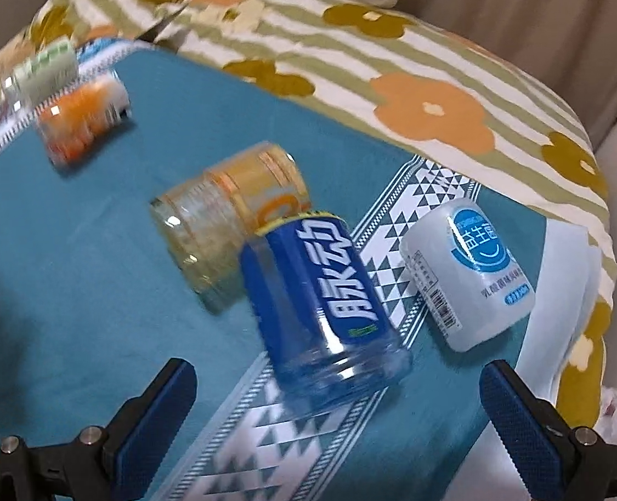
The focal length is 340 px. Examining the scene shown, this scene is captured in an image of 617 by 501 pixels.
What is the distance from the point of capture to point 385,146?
11.43 inches

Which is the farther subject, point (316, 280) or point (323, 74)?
point (323, 74)

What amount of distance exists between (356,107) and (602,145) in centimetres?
99.3

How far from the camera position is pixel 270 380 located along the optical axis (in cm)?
17.7

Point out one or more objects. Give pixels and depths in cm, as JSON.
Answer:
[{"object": "white cup", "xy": [466, 271], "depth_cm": 16.0}, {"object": "blue cup", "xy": [324, 299], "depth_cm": 13.9}, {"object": "yellow cup", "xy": [230, 217], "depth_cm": 16.6}]

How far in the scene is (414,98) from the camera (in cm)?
64.5

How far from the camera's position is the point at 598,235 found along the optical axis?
447mm

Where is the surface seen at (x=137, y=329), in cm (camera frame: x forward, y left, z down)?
(18.3, 10.5, 4.7)

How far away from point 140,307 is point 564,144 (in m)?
0.935

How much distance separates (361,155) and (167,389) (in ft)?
0.779

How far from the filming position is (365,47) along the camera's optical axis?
73.8 cm

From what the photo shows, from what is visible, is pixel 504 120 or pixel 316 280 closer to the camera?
pixel 316 280

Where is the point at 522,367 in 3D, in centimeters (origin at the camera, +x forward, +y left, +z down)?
(17.1, -13.3, 7.3)

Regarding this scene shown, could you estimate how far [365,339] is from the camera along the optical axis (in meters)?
0.131

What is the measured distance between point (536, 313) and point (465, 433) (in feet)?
0.342

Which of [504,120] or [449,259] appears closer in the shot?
[449,259]

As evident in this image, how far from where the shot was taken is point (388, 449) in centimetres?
15.9

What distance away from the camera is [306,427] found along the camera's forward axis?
0.164m
